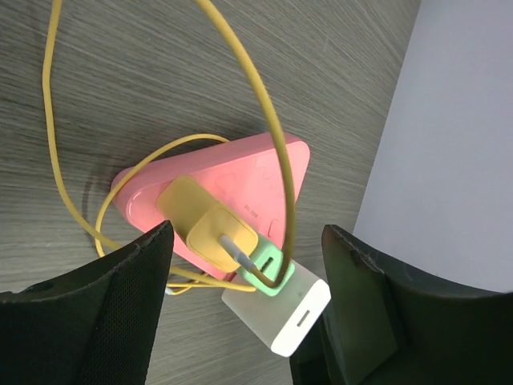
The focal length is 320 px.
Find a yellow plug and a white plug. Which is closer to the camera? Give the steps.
Yellow plug: pixel (200, 218), depth ≈ 14.3 cm
White plug: pixel (282, 318), depth ≈ 19.1 cm
Depths: 14.3 < 19.1
Closer to the camera: yellow plug
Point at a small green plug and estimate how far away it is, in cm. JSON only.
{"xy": [268, 257], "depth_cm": 17.6}
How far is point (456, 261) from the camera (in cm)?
39.9
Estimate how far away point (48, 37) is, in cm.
14.6
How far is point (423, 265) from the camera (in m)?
0.424
